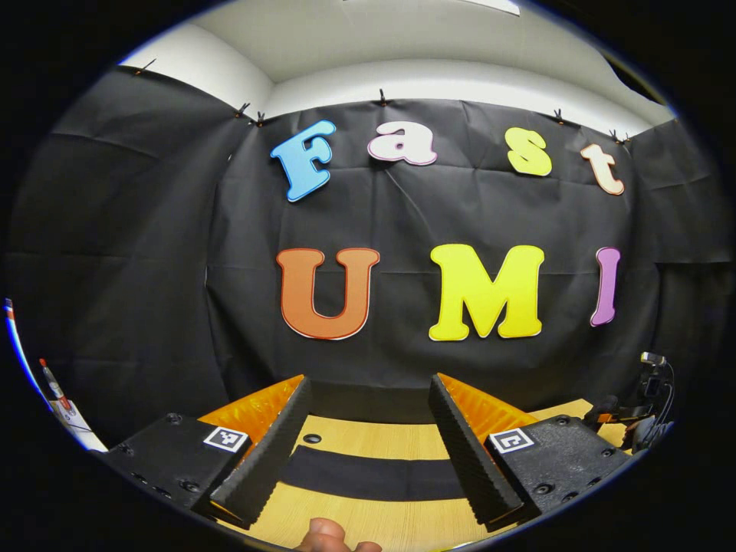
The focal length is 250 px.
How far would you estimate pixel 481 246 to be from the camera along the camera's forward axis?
21.38 inches

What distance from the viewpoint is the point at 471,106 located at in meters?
0.559

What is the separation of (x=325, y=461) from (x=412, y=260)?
0.586 metres

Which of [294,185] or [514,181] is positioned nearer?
[514,181]

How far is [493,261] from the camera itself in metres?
0.535

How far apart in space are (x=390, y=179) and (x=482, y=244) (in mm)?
303

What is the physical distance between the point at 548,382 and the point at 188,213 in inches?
46.68

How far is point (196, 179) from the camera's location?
55.7 centimetres

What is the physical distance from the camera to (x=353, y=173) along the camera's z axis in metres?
0.612

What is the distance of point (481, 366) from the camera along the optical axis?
0.528 meters

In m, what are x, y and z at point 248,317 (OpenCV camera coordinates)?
(-0.338, 0.129, 0.622)

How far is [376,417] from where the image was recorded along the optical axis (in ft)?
1.904

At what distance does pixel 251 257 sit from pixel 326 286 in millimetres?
241

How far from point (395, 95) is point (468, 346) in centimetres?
89.7

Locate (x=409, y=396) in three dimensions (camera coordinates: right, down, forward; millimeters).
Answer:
(103, 353, 554)

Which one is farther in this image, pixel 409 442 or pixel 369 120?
pixel 369 120

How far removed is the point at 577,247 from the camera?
48.2 centimetres

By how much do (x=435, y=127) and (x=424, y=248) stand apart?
1.418 feet

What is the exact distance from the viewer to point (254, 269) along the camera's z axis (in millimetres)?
629

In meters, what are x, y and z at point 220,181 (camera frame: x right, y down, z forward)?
(-0.484, -0.350, 0.640)
